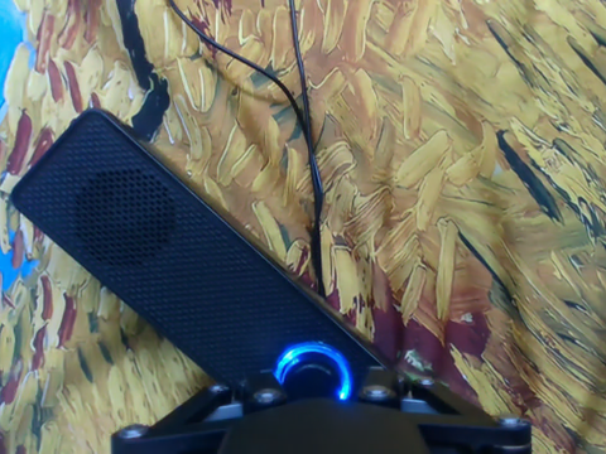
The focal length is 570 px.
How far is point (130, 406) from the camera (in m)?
0.314
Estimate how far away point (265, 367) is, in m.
0.267
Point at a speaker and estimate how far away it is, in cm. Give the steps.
Location: (172, 254)
Edges: (155, 325), (240, 227)
Apparent size = sqrt((240 - 155)^2 + (325 - 227)^2) = 130 px
Real size: about 6.0 cm
Distance from the camera = focal length * real size / apparent size = 570 * 6.0 / 130 = 26.3 cm
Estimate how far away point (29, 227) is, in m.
0.305
